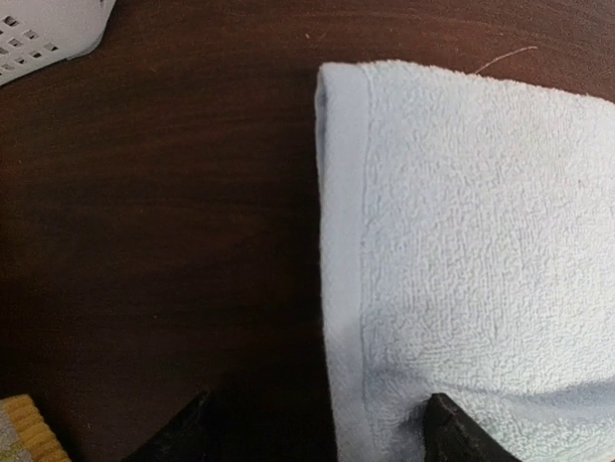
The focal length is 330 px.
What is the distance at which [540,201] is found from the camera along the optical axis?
101mm

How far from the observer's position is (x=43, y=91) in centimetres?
12.6

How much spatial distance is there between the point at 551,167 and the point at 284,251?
0.347ft

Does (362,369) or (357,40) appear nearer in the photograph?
(362,369)

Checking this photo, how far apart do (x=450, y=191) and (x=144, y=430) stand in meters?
0.134

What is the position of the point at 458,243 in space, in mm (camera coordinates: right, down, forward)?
(48, 4, 98)

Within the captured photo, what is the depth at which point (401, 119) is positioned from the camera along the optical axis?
0.098 metres

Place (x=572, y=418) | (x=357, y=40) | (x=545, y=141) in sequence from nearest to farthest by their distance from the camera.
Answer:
(x=572, y=418)
(x=545, y=141)
(x=357, y=40)

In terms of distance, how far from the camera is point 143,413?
9.6cm

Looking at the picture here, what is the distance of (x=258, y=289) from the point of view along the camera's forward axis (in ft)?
0.342

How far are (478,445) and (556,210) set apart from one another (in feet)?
0.292

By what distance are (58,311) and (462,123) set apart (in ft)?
0.546

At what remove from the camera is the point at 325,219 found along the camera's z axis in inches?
3.47

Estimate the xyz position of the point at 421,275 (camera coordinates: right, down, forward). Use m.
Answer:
(0.034, 0.013, 0.096)

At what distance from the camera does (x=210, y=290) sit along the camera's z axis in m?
0.105

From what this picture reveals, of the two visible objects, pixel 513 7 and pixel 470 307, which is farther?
pixel 513 7

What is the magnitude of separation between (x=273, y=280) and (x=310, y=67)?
0.273ft

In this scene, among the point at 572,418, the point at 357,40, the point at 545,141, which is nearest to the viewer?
the point at 572,418

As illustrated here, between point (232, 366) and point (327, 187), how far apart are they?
0.063 m

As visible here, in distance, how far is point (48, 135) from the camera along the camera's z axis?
0.120 metres

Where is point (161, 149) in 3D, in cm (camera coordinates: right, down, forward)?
(-5.5, -3.1, 11.6)

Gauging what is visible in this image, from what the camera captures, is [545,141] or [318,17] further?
[318,17]

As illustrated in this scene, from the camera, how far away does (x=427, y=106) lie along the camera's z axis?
10.1 centimetres
